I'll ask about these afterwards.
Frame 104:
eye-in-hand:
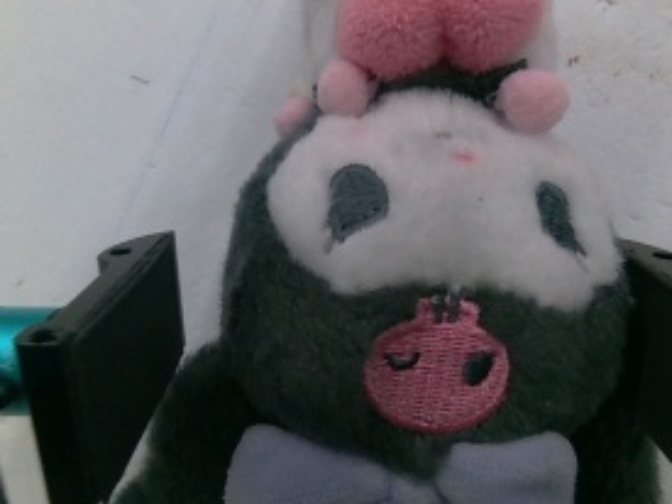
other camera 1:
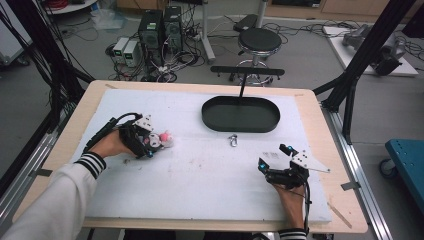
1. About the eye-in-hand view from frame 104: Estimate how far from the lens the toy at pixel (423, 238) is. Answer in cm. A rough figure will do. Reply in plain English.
I'd estimate 6 cm.
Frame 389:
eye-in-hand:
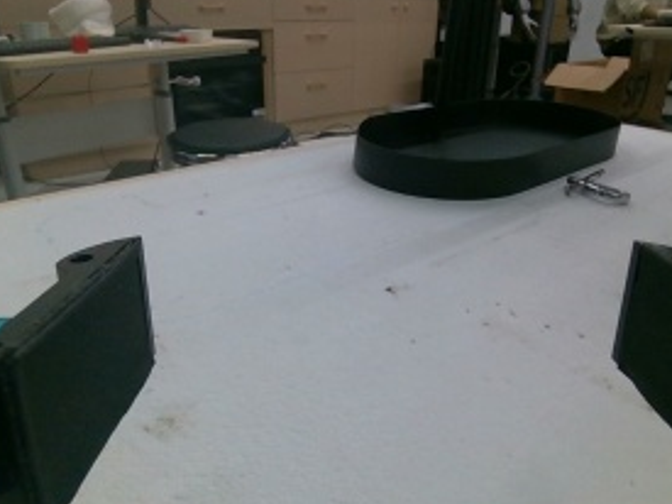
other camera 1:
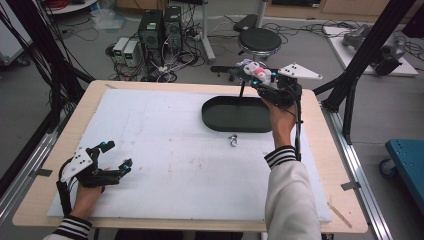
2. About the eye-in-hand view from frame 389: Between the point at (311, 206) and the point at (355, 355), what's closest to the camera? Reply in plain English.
the point at (355, 355)
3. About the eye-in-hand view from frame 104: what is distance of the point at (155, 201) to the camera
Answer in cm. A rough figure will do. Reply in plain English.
I'd estimate 13 cm.
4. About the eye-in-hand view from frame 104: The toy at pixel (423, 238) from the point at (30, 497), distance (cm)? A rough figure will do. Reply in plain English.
Straight line: 10 cm.
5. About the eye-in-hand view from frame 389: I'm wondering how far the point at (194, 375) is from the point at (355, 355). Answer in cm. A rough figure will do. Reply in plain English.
Just about 7 cm.
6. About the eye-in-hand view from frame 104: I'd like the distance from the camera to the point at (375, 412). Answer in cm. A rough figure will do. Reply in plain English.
It's about 6 cm away.
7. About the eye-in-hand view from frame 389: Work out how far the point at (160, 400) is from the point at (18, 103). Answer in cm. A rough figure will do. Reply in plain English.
Just about 214 cm.
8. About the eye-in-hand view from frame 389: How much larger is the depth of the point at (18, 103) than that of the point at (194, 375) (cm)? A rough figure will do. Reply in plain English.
by 172 cm
